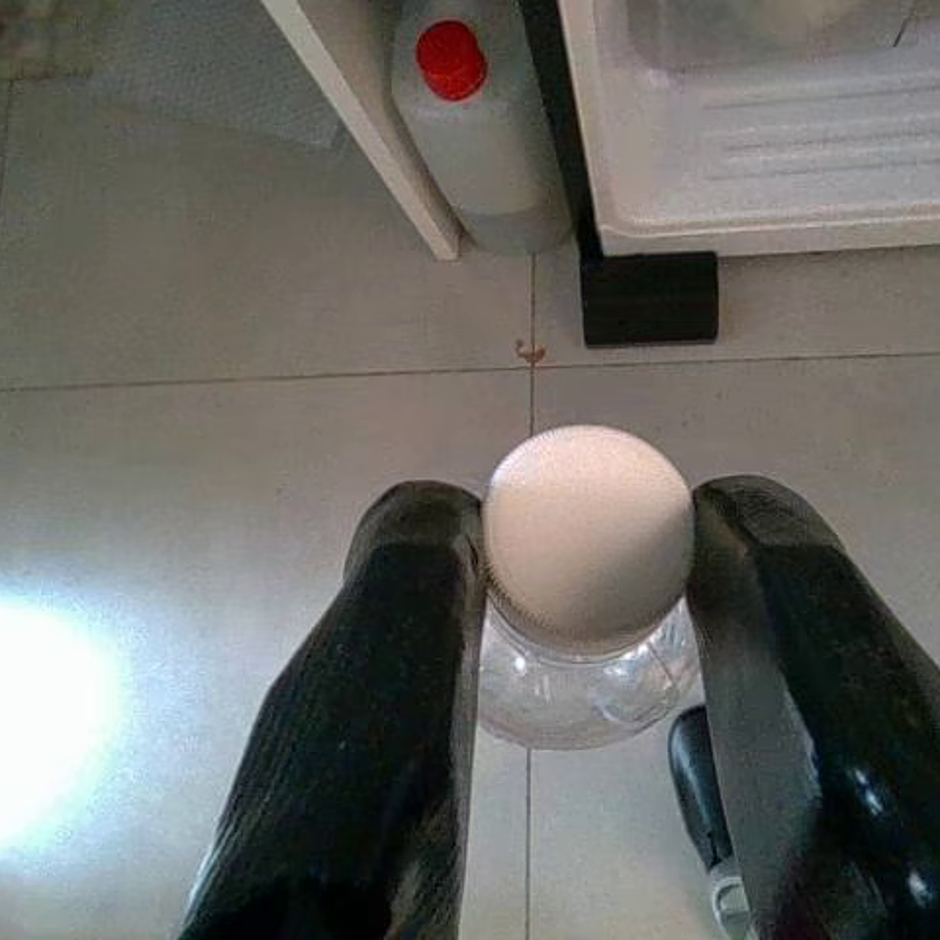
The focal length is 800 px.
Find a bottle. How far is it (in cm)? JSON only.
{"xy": [461, 69], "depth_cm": 47.2}
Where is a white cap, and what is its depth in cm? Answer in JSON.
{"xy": [588, 514], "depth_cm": 9.3}
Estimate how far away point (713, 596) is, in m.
0.09
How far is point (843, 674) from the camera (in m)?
0.06
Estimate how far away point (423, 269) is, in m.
0.72
